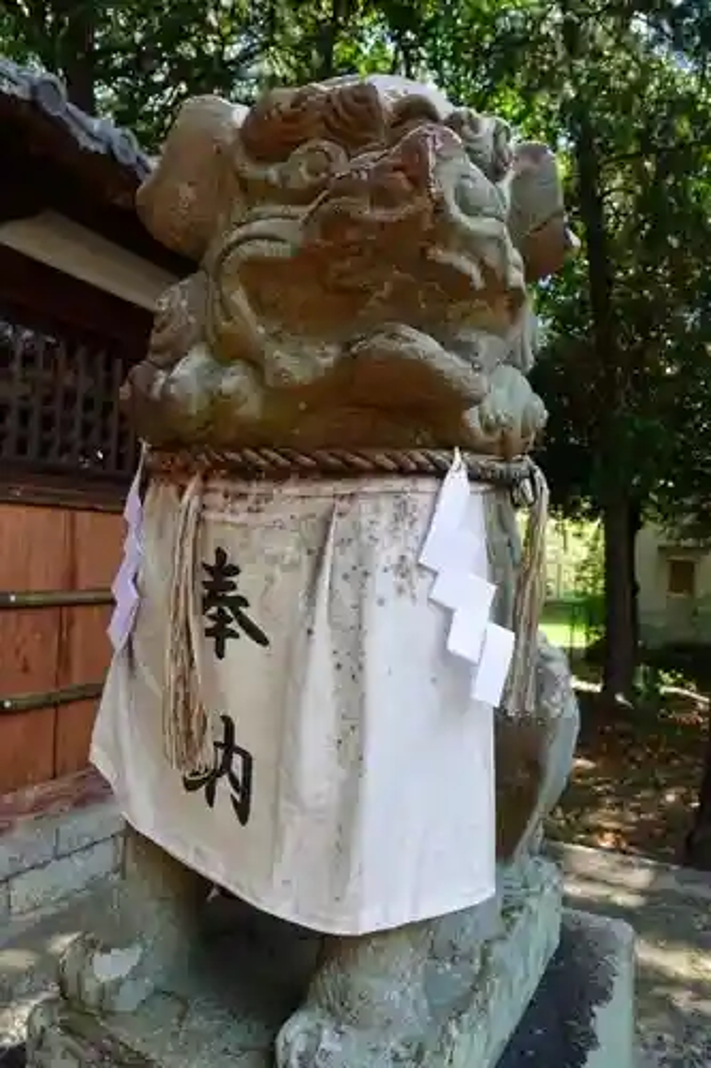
Q1. the depth at the white cloth apron at (310, 708)?
1: 1.54 m
2: 0.87 m
A1. 1

Q2. the depth at the komainu head at (349, 274)?
1: 0.32 m
2: 0.90 m
3: 1.52 m
4: 0.53 m
A2. 3

Q3. the depth at the point at (319, 456)?
1: 2.23 m
2: 1.57 m
3: 1.10 m
4: 0.77 m
A3. 2

Q4. the depth at the rope tassel at (184, 646)?
1: 1.61 m
2: 3.27 m
3: 6.61 m
4: 13.38 m
A4. 1

Q5. the depth at the white paper shide streamer at (466, 584)?
1: 3.18 m
2: 1.58 m
A5. 2

Q6. the depth at the point at (212, 690)?
1: 0.43 m
2: 1.62 m
3: 3.12 m
4: 0.84 m
A6. 2

Q7. Work out how far the point at (457, 505) is from the camera's viewpoint.
1: 0.79 m
2: 1.58 m
3: 1.11 m
A7. 2

